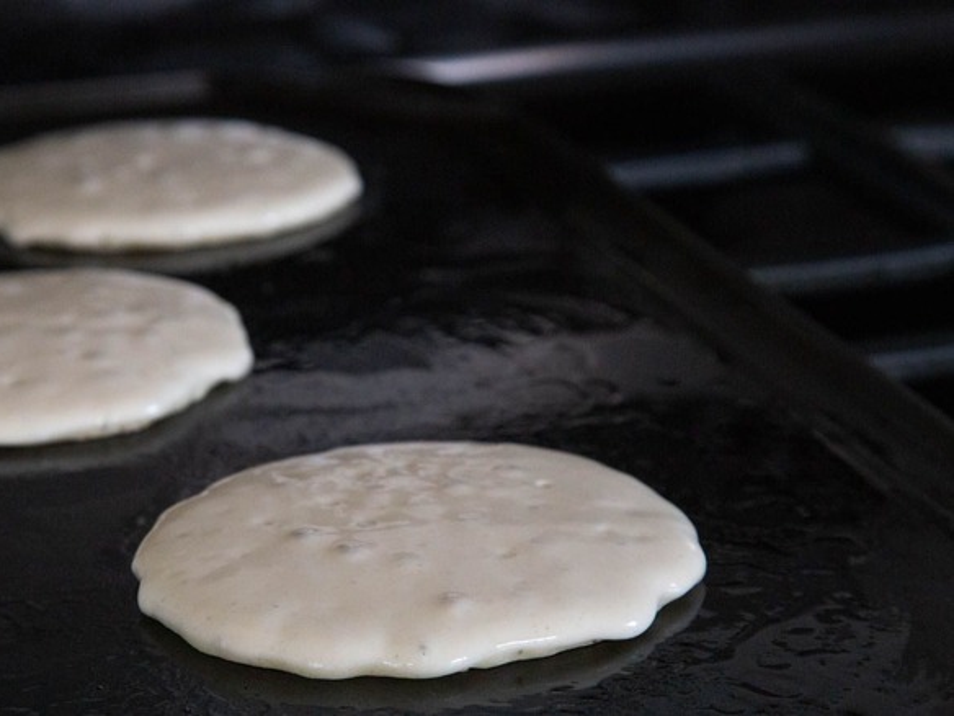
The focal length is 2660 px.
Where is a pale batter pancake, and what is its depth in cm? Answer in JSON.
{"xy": [417, 561], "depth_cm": 55.7}
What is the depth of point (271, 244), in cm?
75.2
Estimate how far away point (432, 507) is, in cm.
57.9
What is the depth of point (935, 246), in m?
0.729
